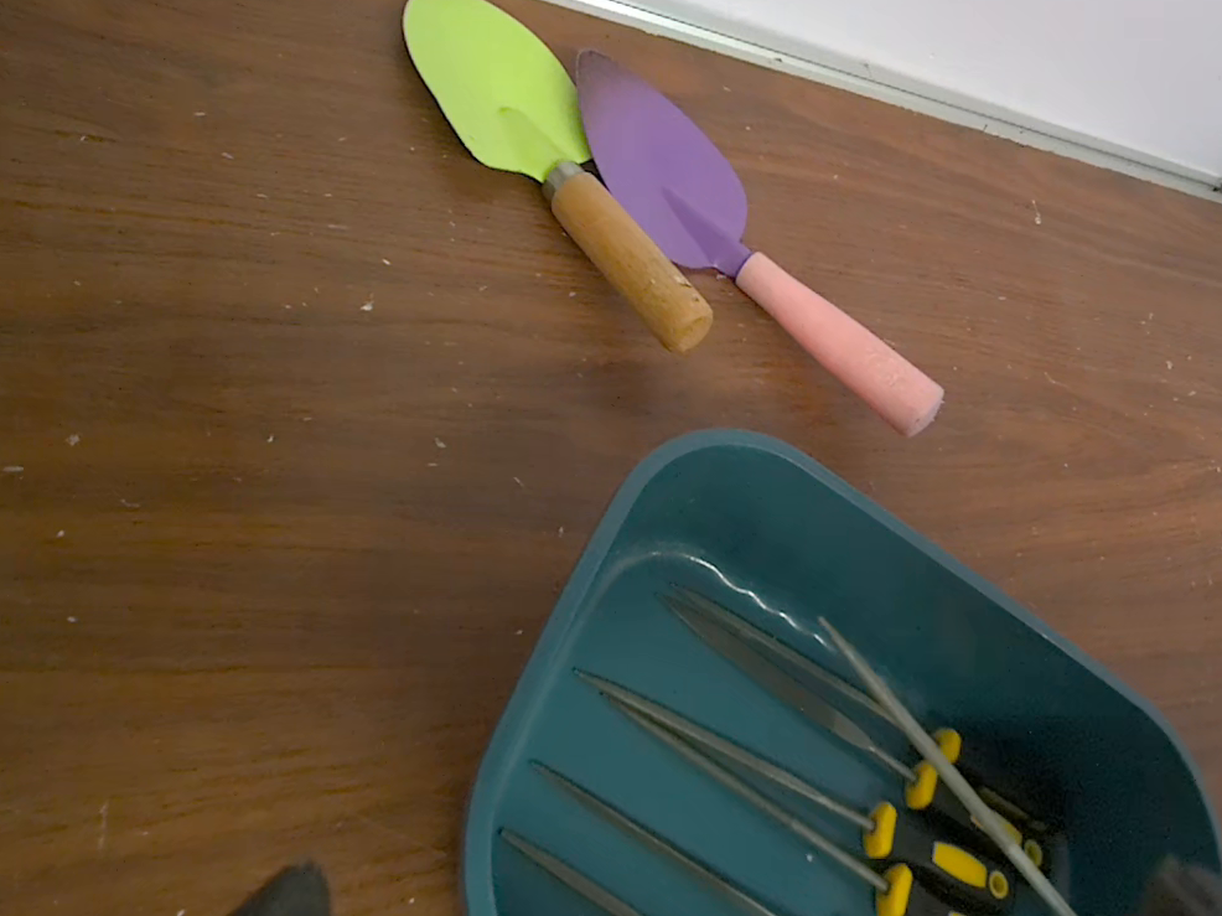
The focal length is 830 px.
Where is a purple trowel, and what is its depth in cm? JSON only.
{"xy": [673, 180], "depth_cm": 38.2}
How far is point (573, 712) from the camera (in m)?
0.266
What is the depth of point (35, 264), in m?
0.249
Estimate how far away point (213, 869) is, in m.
0.211
